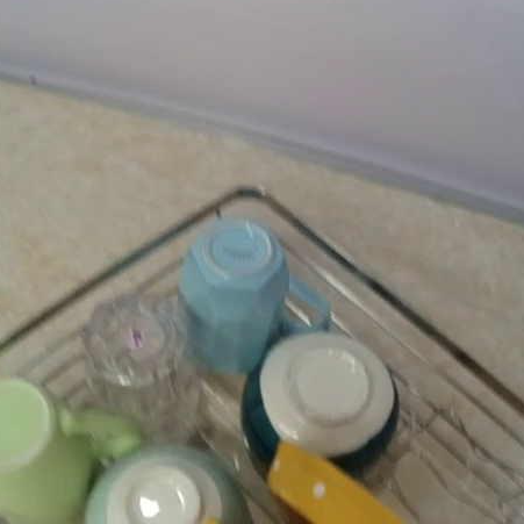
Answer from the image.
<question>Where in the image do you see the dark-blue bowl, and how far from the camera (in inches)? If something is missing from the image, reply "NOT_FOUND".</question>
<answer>column 323, row 402, 14.8 in</answer>
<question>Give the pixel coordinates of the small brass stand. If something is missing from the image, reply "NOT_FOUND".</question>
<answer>NOT_FOUND</answer>
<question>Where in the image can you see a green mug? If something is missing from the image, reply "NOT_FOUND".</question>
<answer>column 15, row 443</answer>
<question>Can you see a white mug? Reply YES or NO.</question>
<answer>NO</answer>
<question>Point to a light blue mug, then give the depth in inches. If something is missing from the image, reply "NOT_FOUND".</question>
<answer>column 234, row 292, 14.6 in</answer>
